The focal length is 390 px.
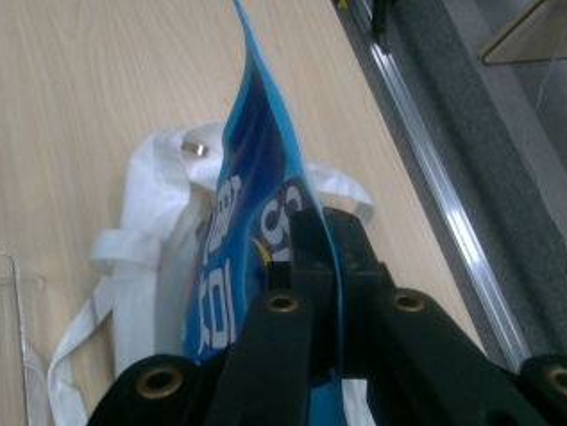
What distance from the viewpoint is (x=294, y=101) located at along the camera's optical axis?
50.1cm

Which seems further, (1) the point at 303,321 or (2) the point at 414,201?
(2) the point at 414,201

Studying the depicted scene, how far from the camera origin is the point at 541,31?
1.526 metres

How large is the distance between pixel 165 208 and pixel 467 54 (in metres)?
1.664

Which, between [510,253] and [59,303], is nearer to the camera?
[59,303]

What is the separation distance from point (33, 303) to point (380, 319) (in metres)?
0.374

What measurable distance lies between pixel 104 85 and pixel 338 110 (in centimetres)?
28.6

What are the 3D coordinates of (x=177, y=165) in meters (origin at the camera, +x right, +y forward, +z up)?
(-0.086, 0.318, 0.039)

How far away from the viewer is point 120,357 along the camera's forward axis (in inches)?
10.45

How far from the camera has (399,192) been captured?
49.6 cm

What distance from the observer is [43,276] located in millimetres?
356

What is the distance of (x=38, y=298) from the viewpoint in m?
0.349

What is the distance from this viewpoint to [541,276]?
1.315 metres

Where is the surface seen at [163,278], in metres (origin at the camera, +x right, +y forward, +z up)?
(-0.095, 0.308, -0.052)

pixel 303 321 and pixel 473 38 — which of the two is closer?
pixel 303 321

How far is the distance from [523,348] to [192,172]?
4.252 ft

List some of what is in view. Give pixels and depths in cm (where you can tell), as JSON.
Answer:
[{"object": "packet", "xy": [251, 228]}, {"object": "metal rail", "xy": [451, 204], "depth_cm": 131.6}, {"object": "tote bag", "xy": [145, 258], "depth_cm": 26.7}]

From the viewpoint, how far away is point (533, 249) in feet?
4.415
